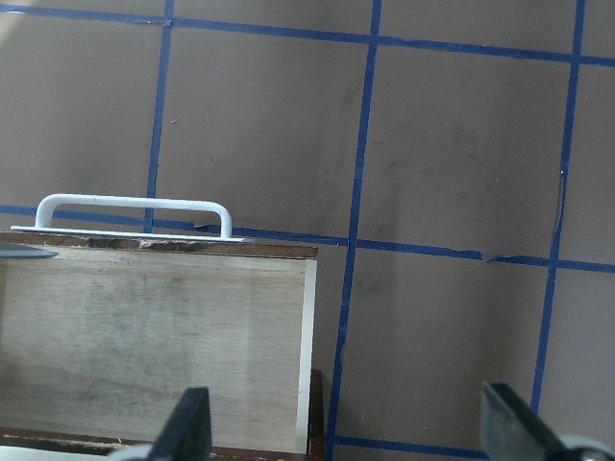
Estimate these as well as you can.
If you measured straight from the point at (154, 71) to the point at (424, 194) with a ruler, what would you get?
Answer: 34.7 centimeters
Tell me how far it is between the point at (595, 193) and the point at (183, 60).
Answer: 50.3 centimeters
40 centimeters: is the point at (154, 71) farther than that from the camera?
Answer: Yes
Where along the depth axis is the point at (595, 193), counting from the camera?
Answer: 51.5 centimeters
What's the range from the camera to the point at (443, 22)?
Answer: 51.4 centimeters
Depth of the point at (180, 259) from the viewer?
Answer: 35.9 centimeters
Give the depth of the point at (424, 194) relative to the camera.
Answer: 52.0 centimeters
please estimate depth for the point at (183, 60)
Answer: 52.2 centimeters
